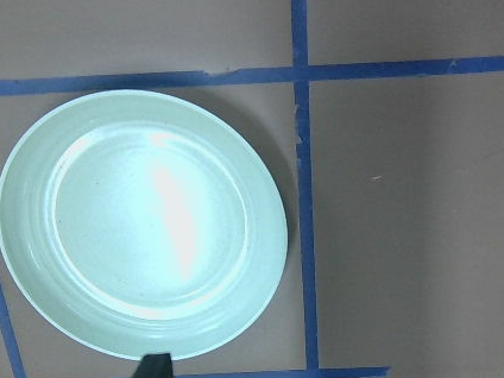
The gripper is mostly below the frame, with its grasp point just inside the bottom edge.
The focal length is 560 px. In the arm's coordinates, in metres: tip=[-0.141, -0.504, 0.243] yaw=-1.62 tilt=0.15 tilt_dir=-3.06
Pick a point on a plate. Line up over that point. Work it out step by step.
Plate: pixel (140, 214)
Going straight down, the gripper lands at: (316, 165)
Offset right in the picture: about -0.125 m
Offset up in the picture: about -0.032 m
Picture right, in the arm's axes = (cos(yaw), sin(yaw)) = (cos(-1.62), sin(-1.62)) = (-0.049, -0.999)
Picture up, in the arm's axes = (-sin(yaw), cos(yaw)) = (0.999, -0.049)
Move = offset right * picture right + offset up * picture up = -0.125 * (-0.049, -0.999) + (-0.032) * (0.999, -0.049) = (-0.026, 0.126) m
Goal = tip + move = (-0.141, -0.504) + (-0.026, 0.126) = (-0.167, -0.378) m
Length of the move = sqrt((-0.026)^2 + 0.126^2) = 0.129 m
Lined up before the move (within 0.02 m)? 0.129 >= 0.02, so no
